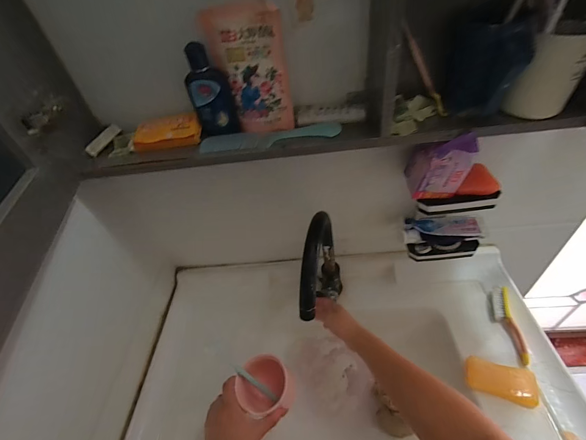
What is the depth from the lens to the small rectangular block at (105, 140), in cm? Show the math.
Edge pixels: (88, 154), (117, 126)
Real span across the line of sight ≈ 6.6 cm
Span in pixels = √((117 − 88)² + (154 − 126)²) = 40 px
Focal length ≈ 290 px
Depth = focal length × real span / span in pixels = 290 × 6.6 / 40 = 47.9 cm
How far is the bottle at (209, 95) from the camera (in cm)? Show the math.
Edge pixels: (192, 41), (223, 135)
Real span across the line of sight ≈ 14.3 cm
Span in pixels = √((223 − 192)² + (135 − 41)²) = 99 px
Depth = focal length × real span / span in pixels = 290 × 14.3 / 99 = 41.9 cm
